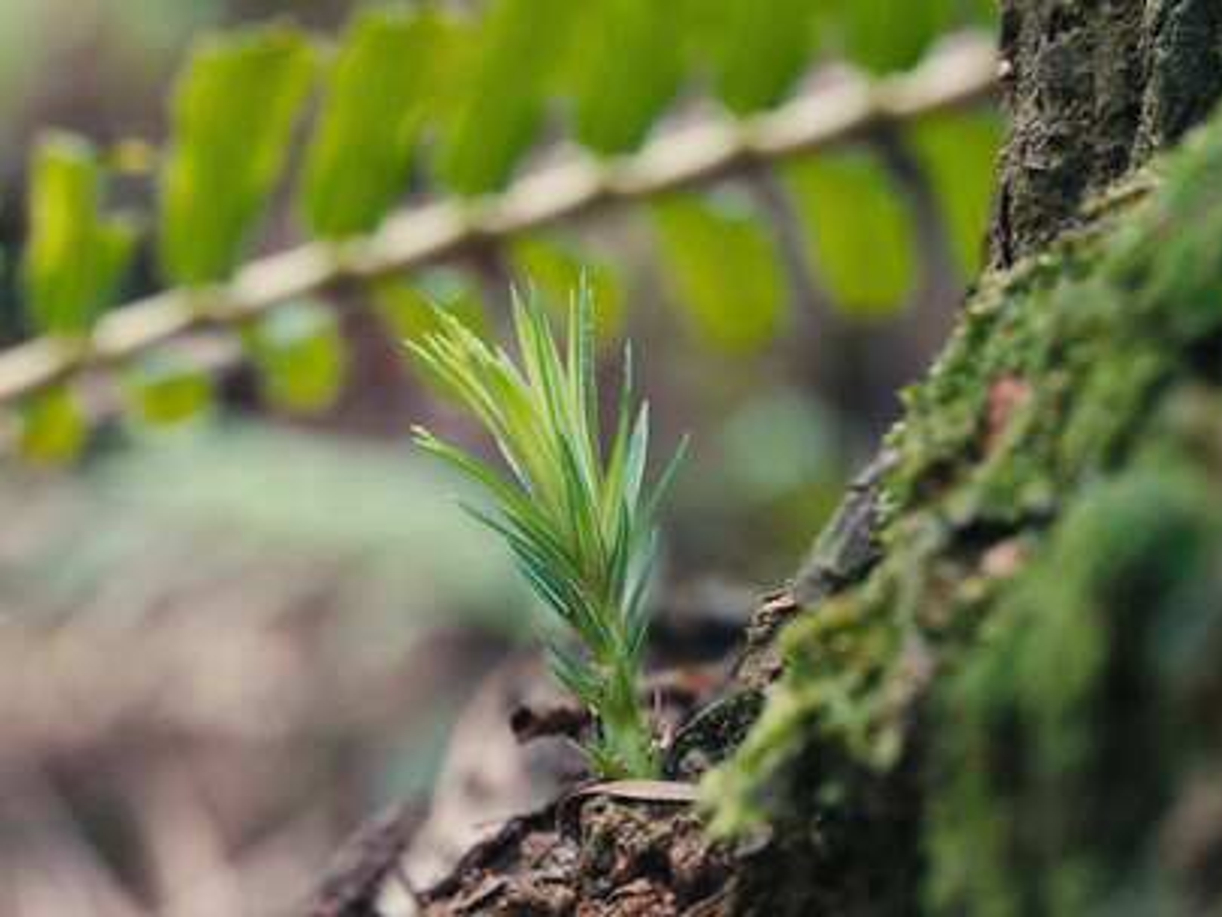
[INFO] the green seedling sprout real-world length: 63 millimetres
